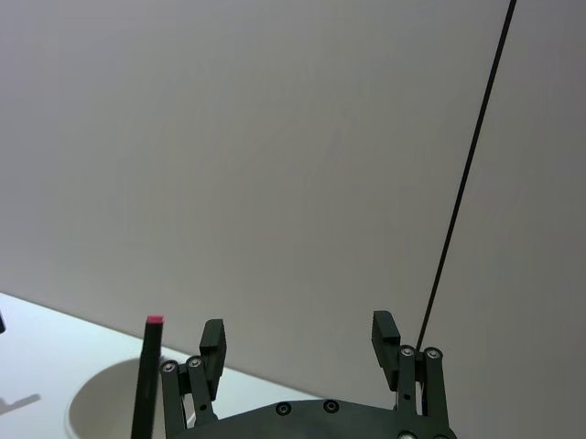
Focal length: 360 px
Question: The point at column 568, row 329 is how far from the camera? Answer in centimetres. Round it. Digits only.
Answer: 30

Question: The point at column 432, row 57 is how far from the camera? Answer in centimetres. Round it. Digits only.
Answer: 27

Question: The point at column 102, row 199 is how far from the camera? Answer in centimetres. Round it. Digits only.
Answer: 44

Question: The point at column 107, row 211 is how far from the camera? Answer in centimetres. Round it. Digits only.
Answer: 45

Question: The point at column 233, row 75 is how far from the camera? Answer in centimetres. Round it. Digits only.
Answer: 33

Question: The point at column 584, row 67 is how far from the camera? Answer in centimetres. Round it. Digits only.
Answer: 24

